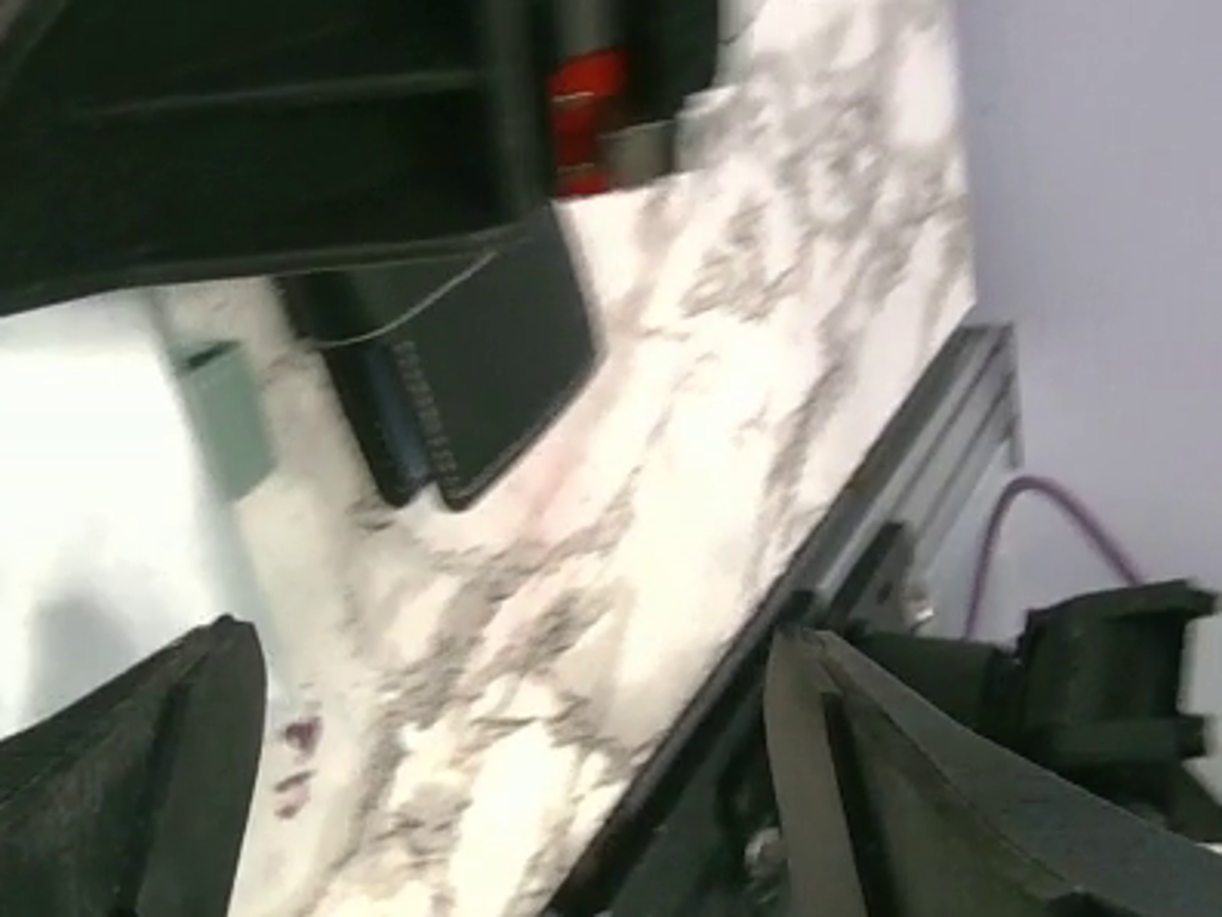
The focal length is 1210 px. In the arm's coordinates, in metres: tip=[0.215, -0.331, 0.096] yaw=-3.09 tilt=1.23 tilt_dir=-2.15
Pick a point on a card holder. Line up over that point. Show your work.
Card holder: pixel (450, 358)
Going straight down, the gripper lands at: (93, 622)
Gap right in the image: about 0.062 m
Gap up in the image: about 0.047 m
Image right, in the arm's axes = (cos(yaw), sin(yaw)) = (cos(-3.09), sin(-3.09)) = (-0.999, -0.052)
Image up, in the arm's axes = (-sin(yaw), cos(yaw)) = (0.052, -0.999)
Move = gap right * image right + gap up * image up = 0.062 * (-0.999, -0.052) + 0.047 * (0.052, -0.999) = (-0.059, -0.050) m
Goal = tip + move = (0.215, -0.331) + (-0.059, -0.050) = (0.156, -0.381) m
Distance to move = sqrt((-0.059)^2 + (-0.050)^2) = 0.077 m
Lined up before the move (within 0.02 m)? 0.077 >= 0.02, so no
